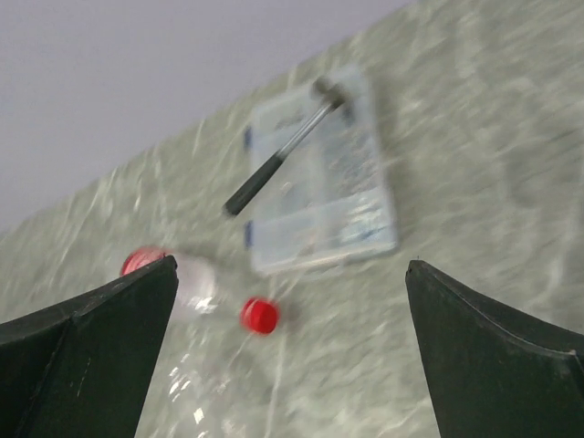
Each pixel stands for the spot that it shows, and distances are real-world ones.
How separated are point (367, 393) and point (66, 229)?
1.796 ft

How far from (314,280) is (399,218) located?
0.329 ft

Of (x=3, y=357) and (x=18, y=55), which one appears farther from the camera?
(x=18, y=55)

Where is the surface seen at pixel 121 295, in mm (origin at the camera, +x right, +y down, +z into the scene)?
(-46, 21, 108)

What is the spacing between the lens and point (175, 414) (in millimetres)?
407

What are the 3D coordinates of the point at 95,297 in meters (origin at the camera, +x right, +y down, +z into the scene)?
(-0.050, 0.020, 0.103)

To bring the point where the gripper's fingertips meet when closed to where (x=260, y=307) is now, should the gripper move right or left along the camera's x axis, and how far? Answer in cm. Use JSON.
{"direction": "left", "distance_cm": 2.7}

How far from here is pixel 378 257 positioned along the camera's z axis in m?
0.360

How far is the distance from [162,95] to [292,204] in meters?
0.275

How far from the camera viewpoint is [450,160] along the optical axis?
1.180ft

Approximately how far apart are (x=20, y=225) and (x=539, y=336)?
844 millimetres

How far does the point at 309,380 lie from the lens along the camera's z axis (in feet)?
1.149

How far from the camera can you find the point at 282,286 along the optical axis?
0.399 m

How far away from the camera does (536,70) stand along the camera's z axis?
349 millimetres

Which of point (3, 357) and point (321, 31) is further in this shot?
point (321, 31)

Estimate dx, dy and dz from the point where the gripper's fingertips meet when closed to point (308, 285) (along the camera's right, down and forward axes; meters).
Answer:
(0.017, 0.046, 0.237)

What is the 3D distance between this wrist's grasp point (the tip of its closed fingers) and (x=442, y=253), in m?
0.224

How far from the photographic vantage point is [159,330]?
0.444 ft

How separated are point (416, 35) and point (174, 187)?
1.170 feet

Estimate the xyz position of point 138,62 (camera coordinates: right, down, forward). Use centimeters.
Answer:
(-18.8, -19.2, 48.8)

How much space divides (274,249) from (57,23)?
1.133 feet

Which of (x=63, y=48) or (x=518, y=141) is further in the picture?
(x=63, y=48)

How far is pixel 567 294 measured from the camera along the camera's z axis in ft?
0.909

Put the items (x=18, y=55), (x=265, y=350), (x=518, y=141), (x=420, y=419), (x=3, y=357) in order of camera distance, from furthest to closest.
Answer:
(x=18, y=55)
(x=265, y=350)
(x=518, y=141)
(x=420, y=419)
(x=3, y=357)

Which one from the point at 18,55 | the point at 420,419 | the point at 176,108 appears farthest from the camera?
the point at 176,108

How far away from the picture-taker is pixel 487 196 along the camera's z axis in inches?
13.01

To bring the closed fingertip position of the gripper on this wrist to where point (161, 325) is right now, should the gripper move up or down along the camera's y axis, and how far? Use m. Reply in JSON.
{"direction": "down", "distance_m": 0.019}
